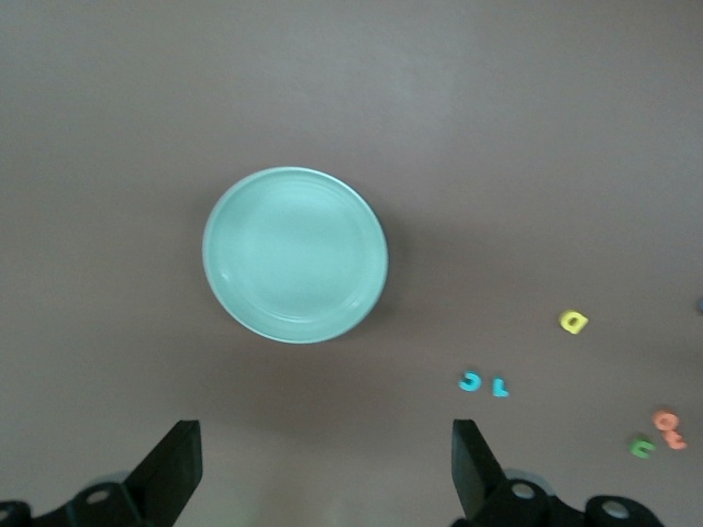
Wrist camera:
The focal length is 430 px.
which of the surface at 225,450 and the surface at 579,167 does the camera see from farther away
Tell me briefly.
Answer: The surface at 225,450 is farther.
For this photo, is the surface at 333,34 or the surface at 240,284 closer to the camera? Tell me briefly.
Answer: The surface at 333,34 is nearer the lens.
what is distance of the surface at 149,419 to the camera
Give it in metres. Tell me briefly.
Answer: Roughly 0.55 m from the viewpoint.
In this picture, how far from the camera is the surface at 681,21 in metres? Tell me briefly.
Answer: 0.41 m, roughly.
